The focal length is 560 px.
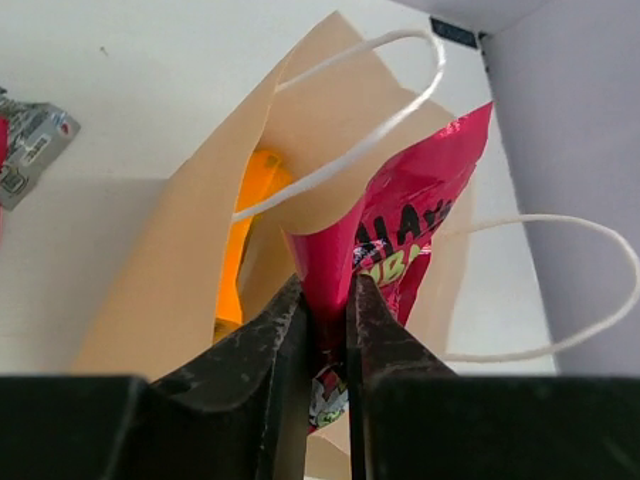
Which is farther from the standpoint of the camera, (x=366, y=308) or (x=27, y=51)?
(x=27, y=51)

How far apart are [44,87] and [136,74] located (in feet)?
0.268

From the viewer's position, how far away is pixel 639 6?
2.404 ft

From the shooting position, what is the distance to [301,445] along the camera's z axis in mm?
119

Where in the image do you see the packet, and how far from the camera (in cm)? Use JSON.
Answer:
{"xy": [399, 212], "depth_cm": 14.1}

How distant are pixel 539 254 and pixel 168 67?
62.5 centimetres

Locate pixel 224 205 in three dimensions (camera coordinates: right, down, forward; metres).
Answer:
(-0.041, -0.015, 0.247)

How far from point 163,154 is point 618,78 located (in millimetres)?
635

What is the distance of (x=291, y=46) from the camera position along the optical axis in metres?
0.638

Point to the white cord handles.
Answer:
(403, 112)

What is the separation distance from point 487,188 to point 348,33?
54.7 centimetres

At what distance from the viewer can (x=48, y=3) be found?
1.596ft

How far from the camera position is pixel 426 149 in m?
0.132

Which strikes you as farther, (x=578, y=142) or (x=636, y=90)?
(x=578, y=142)

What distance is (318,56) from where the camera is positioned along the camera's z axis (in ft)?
1.034

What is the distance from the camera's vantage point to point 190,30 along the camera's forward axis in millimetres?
564

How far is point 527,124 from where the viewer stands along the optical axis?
2.880 feet

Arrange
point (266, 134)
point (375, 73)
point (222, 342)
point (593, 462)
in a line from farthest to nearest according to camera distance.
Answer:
point (266, 134) → point (375, 73) → point (222, 342) → point (593, 462)

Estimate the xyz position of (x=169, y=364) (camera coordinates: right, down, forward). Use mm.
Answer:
(-63, 52, 240)
